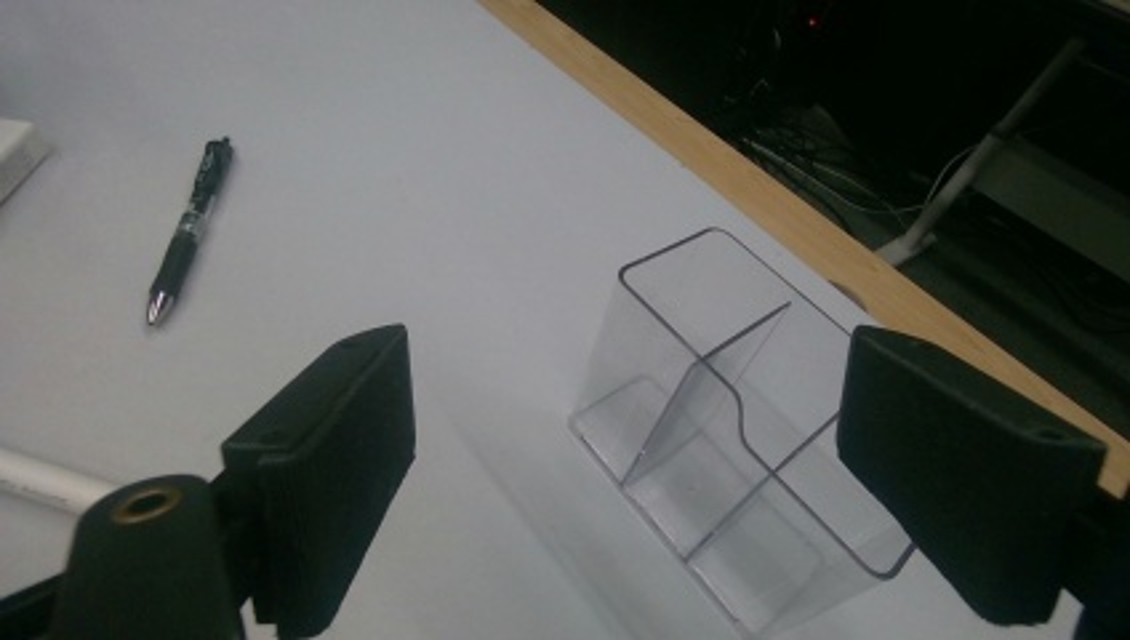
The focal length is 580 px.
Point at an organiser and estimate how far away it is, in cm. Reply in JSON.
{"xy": [704, 420], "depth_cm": 19.8}
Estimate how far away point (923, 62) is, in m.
1.60
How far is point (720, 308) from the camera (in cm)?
24.4
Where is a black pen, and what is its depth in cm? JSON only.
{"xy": [217, 150], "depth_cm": 33.9}
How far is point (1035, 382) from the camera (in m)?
0.40
